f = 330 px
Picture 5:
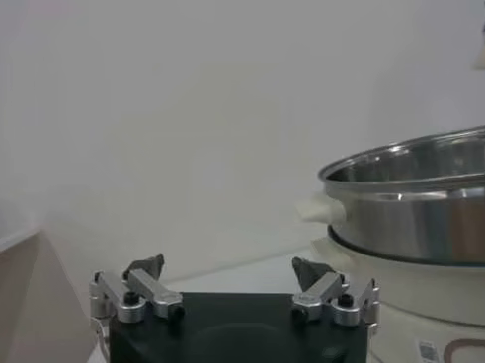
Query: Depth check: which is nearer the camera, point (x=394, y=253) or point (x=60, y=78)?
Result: point (x=394, y=253)
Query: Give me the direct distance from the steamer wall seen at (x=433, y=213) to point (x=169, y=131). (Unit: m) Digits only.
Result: 0.513
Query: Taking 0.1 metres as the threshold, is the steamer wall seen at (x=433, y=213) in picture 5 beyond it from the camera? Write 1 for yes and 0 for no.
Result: 1
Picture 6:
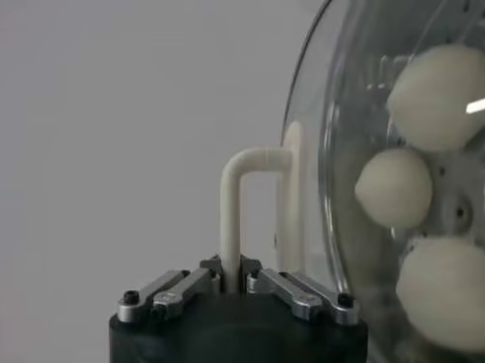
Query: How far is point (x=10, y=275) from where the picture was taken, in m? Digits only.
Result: 0.487
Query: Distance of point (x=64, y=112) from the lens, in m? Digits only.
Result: 0.547
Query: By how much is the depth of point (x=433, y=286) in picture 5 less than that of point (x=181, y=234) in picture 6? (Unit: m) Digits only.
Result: 0.230
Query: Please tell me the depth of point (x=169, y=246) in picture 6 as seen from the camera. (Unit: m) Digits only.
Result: 0.517
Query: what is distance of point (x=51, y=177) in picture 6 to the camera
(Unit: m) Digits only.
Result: 0.523
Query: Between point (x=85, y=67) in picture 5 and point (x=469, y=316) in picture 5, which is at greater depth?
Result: point (x=85, y=67) in picture 5
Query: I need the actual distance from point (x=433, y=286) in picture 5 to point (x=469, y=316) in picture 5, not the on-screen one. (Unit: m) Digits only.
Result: 0.034
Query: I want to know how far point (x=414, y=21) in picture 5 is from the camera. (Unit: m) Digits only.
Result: 0.708
